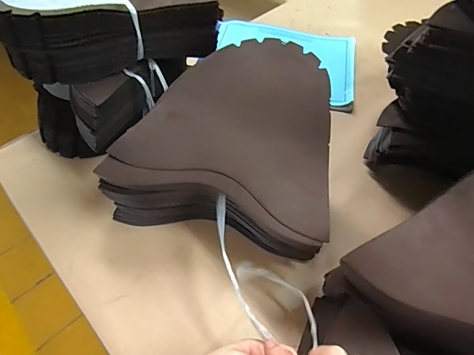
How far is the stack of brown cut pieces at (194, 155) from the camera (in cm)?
44.3
